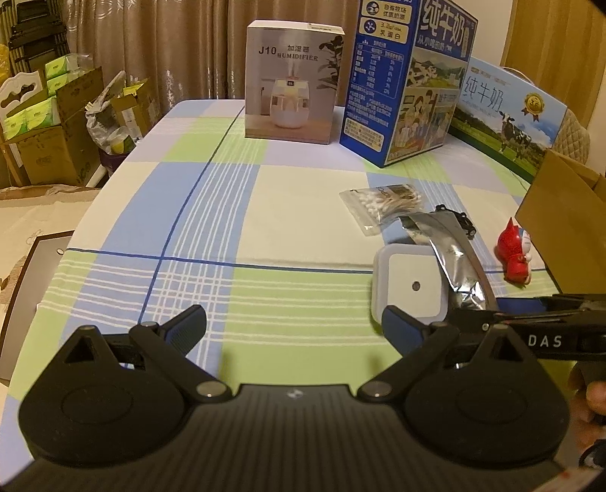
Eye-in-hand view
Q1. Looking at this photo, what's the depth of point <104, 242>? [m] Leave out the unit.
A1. 0.251

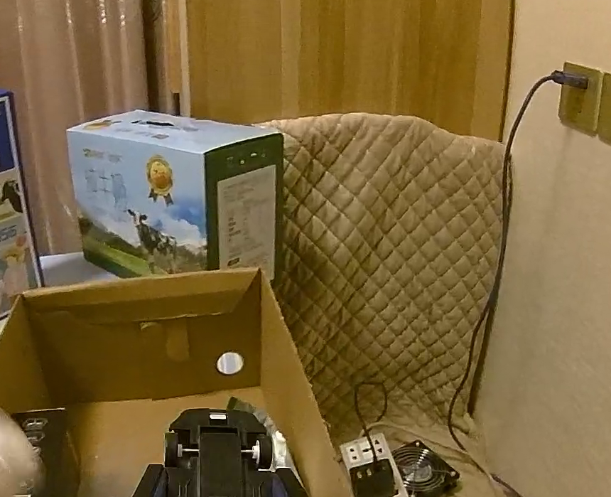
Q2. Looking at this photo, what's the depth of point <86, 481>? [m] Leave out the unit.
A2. 0.379

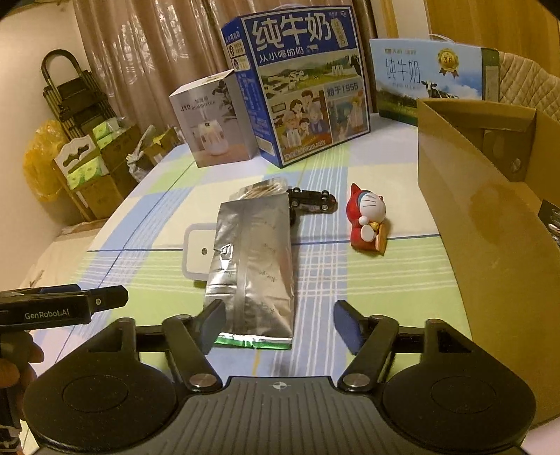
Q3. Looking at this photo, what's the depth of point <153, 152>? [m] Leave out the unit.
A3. 1.055

